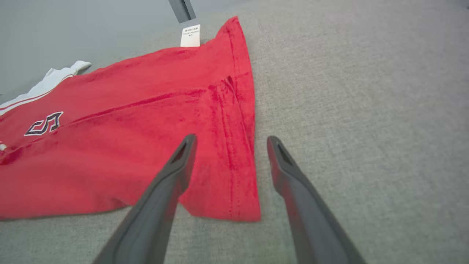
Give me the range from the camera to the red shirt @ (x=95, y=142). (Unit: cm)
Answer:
15.4 centimeters
